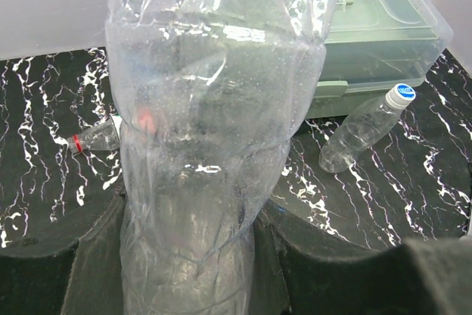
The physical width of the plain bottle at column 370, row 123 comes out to 0.059 m.
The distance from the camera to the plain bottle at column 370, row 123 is 0.487 m.
